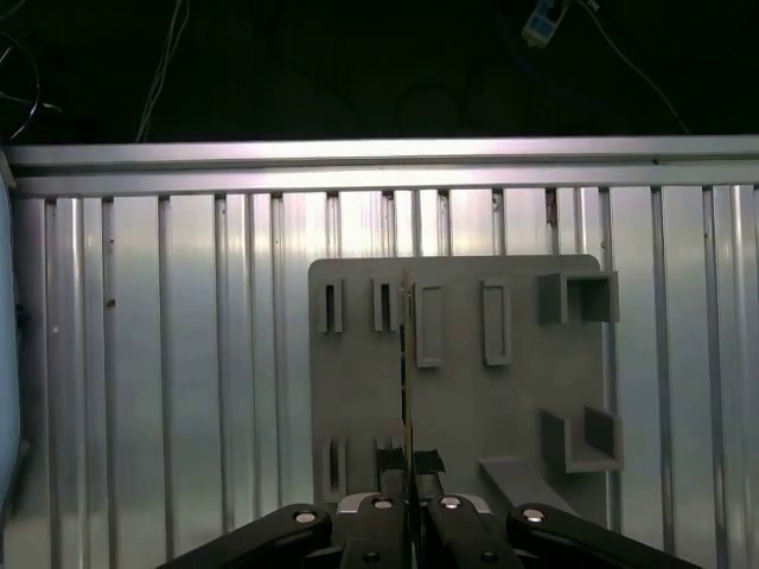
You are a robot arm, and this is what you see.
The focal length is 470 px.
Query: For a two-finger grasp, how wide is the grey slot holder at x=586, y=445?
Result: The grey slot holder at x=586, y=445 has a width of 0.050 m.
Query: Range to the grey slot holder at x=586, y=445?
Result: As far as I can tell, the grey slot holder at x=586, y=445 is 0.323 m from the camera.
